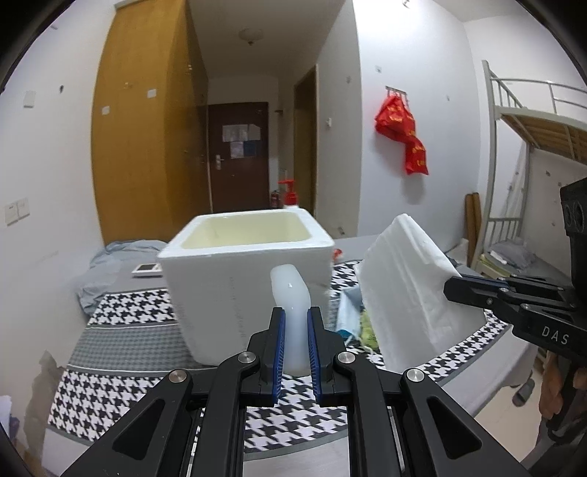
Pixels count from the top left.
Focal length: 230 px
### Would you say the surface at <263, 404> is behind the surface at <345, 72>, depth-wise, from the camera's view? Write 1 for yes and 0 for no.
0

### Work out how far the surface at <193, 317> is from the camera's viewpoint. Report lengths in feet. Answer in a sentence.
The distance from the camera to the surface at <193, 317> is 0.7 ft.

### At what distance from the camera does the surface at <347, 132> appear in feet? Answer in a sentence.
Seen from the camera, the surface at <347, 132> lies at a depth of 4.8 ft.

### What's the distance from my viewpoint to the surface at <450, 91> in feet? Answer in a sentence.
Measured from the camera, the surface at <450, 91> is 4.2 ft away.

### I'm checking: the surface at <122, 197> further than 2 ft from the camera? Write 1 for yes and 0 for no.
1

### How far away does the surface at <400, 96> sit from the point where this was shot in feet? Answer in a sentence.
In camera coordinates, the surface at <400, 96> has a depth of 4.0 ft.

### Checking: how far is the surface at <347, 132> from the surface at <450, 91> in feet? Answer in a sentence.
The distance separating the surface at <347, 132> and the surface at <450, 91> is roughly 4.0 ft.

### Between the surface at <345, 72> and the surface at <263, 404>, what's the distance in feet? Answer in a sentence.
In the real scene, the surface at <345, 72> and the surface at <263, 404> are separated by 6.3 ft, point to point.

